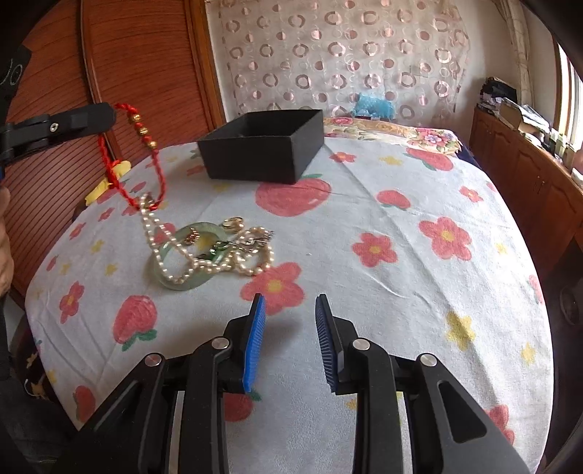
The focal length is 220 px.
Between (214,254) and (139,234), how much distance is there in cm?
12.3

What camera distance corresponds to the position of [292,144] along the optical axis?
204 mm

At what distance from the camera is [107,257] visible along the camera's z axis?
0.643ft

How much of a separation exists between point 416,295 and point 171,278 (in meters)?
0.184

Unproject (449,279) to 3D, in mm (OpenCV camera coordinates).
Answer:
(118, 25, 135)

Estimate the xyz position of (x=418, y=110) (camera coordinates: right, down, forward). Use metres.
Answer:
(1.117, -1.173, 1.455)

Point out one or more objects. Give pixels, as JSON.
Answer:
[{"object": "pearl strand", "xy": [153, 232]}]

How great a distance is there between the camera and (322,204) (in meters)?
0.210

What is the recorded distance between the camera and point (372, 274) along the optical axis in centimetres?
14.9

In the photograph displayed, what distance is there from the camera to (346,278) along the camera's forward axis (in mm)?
149

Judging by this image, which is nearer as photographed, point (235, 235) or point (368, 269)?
point (368, 269)

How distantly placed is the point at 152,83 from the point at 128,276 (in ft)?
3.656

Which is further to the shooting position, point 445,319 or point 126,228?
point 126,228

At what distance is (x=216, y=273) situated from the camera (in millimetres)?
163

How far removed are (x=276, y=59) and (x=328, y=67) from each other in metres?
0.488

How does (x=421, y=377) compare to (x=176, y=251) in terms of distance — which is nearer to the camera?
(x=421, y=377)

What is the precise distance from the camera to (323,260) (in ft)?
0.535

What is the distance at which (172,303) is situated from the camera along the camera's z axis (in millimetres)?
149
